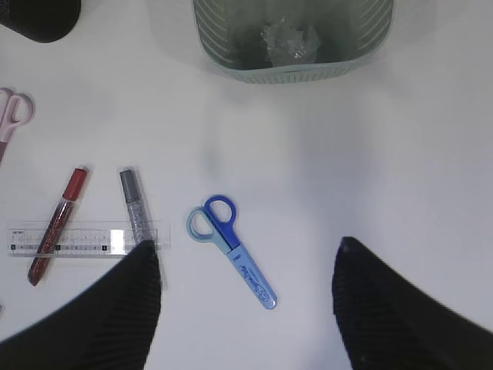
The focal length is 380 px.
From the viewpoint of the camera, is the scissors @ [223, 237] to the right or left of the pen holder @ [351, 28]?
left
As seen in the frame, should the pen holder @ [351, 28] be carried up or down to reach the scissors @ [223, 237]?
down
